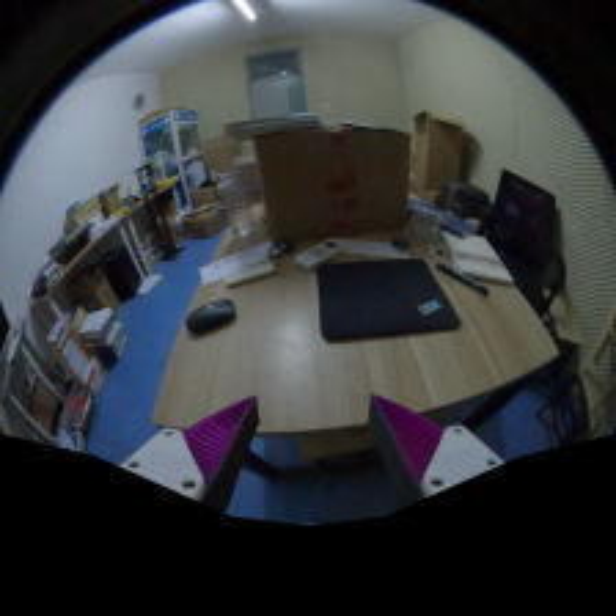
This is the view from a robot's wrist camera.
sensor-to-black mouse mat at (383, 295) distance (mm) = 444
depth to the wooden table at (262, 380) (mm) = 336
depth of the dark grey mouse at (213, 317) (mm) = 421
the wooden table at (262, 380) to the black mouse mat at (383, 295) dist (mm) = 269
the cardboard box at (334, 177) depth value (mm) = 532
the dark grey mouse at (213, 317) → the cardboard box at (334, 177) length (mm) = 431
